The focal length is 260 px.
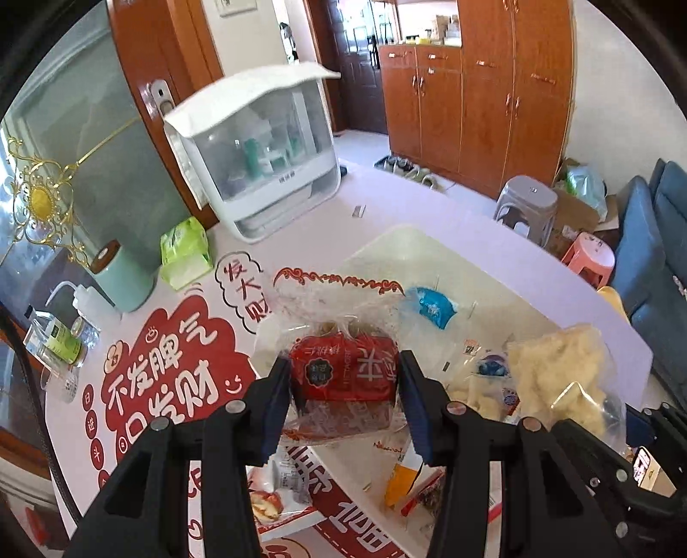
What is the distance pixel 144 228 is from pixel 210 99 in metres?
0.356

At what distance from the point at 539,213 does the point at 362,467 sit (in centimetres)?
121.9

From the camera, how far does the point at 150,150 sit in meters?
0.388

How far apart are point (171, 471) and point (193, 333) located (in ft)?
1.254

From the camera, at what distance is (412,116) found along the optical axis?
1610mm

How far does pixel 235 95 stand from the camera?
0.957 ft

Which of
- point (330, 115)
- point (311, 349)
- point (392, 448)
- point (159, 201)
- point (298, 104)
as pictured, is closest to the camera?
point (311, 349)

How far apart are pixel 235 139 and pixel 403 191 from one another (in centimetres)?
34.1

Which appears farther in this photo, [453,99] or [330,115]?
[330,115]

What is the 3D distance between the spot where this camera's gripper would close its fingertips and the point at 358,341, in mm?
38

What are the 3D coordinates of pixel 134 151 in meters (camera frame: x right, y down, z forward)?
(-0.432, -0.292, 0.363)

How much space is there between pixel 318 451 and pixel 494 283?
0.233 m

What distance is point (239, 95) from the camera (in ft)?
0.962

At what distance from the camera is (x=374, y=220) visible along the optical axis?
1.522ft

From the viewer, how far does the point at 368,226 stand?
0.456 meters

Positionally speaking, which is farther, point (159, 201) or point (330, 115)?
point (330, 115)

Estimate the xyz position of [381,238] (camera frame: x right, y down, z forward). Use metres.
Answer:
(0.048, -0.062, 0.308)

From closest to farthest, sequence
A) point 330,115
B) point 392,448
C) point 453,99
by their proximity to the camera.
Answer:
point 392,448 → point 453,99 → point 330,115

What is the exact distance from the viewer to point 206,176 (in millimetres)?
342

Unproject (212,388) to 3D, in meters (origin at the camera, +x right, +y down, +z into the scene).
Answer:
(-0.177, 0.133, 0.313)

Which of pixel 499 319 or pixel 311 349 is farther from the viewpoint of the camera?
pixel 499 319

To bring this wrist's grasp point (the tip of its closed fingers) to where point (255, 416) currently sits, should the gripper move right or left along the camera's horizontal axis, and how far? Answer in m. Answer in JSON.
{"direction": "left", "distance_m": 0.026}

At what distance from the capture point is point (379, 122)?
8.053 feet

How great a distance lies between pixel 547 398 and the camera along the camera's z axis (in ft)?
0.285

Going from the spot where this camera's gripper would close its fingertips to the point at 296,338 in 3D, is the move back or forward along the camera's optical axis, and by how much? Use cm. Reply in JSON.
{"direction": "back", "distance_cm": 3.1}

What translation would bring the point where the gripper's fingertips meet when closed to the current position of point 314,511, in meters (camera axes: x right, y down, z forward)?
(-0.022, 0.150, 0.032)

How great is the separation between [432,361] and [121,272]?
21.90 inches
